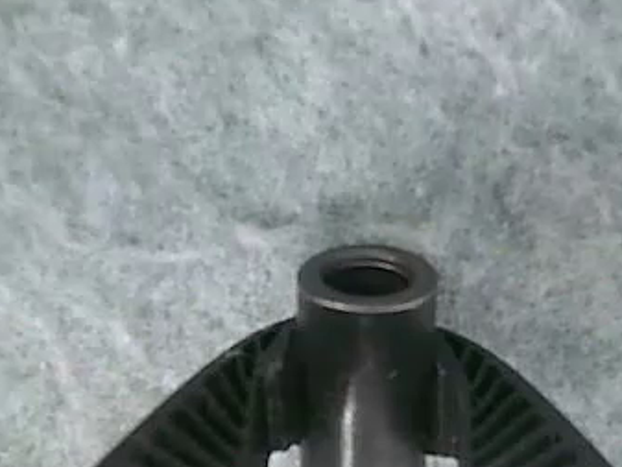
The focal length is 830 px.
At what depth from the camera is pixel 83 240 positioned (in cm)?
13.5

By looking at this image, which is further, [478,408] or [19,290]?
[19,290]

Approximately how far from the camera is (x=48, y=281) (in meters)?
0.137

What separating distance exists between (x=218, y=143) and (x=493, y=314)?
5.1 cm

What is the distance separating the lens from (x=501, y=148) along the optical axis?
4.95 inches

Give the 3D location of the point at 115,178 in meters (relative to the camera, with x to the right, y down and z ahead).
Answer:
(-0.029, -0.008, 0.132)

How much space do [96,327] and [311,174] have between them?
4.2cm

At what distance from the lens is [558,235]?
0.128 m

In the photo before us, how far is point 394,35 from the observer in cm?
12.3

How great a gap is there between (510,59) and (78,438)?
0.092m

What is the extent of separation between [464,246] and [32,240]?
6.7cm

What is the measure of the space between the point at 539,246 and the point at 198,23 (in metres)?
0.062

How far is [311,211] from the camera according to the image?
13.1cm

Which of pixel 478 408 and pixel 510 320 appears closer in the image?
pixel 478 408

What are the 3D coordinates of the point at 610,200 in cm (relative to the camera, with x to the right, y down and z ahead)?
(4.7, -0.5, 12.6)

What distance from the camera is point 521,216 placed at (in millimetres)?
128

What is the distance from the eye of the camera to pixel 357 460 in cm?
11.3

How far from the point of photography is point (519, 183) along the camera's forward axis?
127 mm

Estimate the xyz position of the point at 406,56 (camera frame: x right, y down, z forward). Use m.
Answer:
(0.014, -0.027, 0.124)

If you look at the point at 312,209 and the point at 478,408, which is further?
the point at 312,209
